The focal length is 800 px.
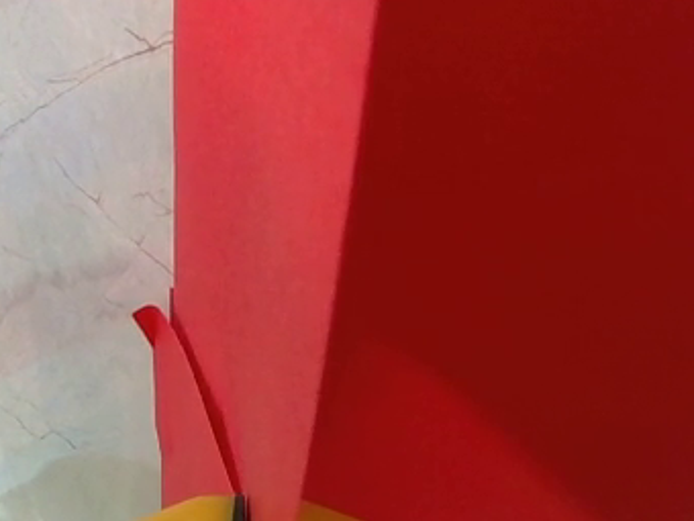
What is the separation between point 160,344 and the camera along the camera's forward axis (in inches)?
6.22

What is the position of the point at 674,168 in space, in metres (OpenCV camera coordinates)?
(0.029, -0.008, 0.076)

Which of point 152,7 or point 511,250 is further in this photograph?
point 152,7

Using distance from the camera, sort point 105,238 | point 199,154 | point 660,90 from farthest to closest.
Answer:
point 105,238
point 199,154
point 660,90

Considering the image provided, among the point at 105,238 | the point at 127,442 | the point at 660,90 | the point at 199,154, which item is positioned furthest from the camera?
the point at 127,442

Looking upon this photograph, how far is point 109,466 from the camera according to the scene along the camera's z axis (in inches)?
7.56

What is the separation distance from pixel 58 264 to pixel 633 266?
136 mm

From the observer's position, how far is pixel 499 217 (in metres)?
0.080

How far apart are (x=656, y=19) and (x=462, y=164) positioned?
0.066 ft

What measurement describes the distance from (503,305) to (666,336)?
0.015m

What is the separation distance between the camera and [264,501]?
8.0cm

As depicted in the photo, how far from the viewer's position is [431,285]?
85mm

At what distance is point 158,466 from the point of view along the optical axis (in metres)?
0.175

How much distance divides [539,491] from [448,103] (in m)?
0.044

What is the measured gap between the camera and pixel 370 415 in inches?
3.64

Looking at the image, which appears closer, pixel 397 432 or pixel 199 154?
pixel 397 432

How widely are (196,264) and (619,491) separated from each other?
0.072 metres

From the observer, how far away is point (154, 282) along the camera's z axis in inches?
6.09

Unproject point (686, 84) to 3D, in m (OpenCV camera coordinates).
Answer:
(0.029, -0.015, 0.072)

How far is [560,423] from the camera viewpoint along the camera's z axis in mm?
88

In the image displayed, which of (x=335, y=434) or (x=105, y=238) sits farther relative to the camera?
(x=105, y=238)

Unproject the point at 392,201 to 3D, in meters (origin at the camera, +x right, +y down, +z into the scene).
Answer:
(0.004, -0.006, 0.081)
